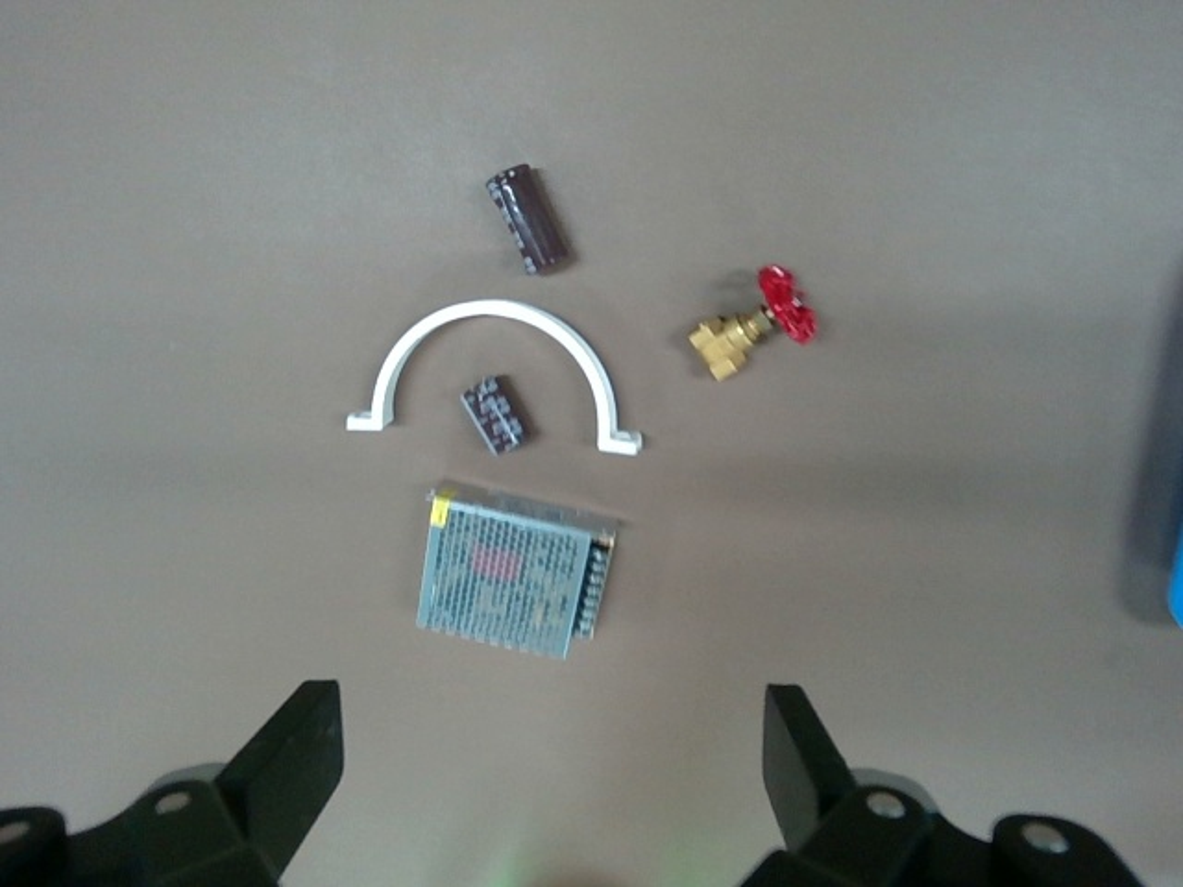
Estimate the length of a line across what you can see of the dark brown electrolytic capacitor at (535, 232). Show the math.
Actual size ~ 6.3 cm
Edge pixels: (506, 171), (552, 268)
Size in pixels = sqrt((552 - 506)**2 + (268 - 171)**2) = 107 px
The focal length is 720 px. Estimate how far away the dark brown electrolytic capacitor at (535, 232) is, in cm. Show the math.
Depth = focal length * actual size / size in pixels = 720 * 6.3 / 107 = 42.4 cm
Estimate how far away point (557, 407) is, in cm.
49.4
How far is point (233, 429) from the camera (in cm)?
52.1
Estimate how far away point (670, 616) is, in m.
0.53
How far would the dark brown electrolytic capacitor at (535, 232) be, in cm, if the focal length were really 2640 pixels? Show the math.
Depth = focal length * actual size / size in pixels = 2640 * 6.3 / 107 = 155.4 cm
